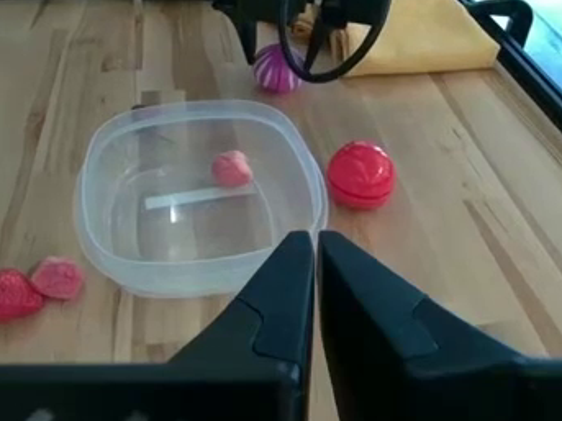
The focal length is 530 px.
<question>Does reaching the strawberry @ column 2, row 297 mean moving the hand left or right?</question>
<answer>left</answer>
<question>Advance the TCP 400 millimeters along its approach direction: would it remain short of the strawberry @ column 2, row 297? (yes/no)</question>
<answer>No.</answer>
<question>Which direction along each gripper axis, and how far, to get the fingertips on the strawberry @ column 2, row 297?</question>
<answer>Left 179 millimeters, then down 141 millimeters, then forward 186 millimeters.</answer>
